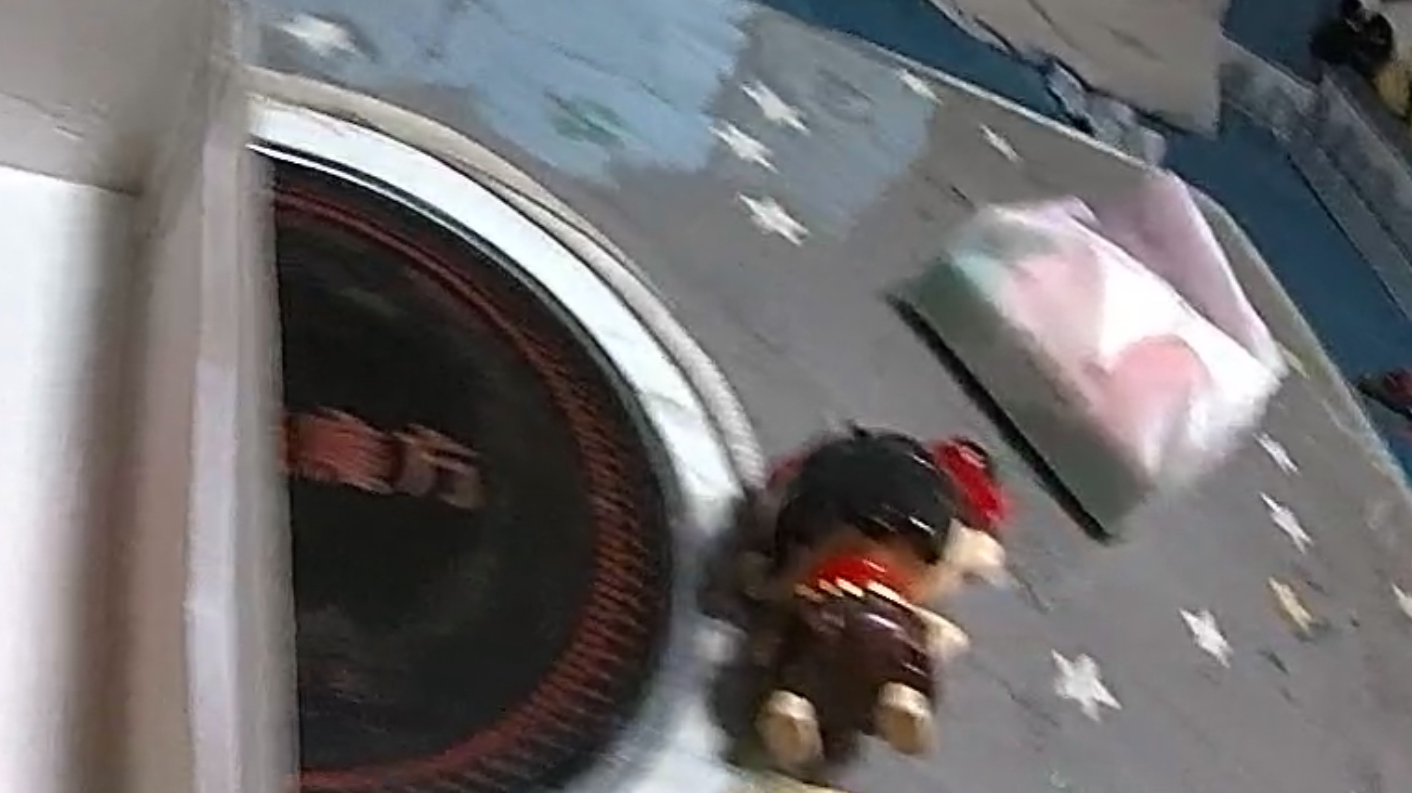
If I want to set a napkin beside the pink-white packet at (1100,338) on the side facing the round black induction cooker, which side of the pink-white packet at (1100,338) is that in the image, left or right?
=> left
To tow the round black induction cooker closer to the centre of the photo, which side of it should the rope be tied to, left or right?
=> right
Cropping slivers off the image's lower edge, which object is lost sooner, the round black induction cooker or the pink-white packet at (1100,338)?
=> the round black induction cooker
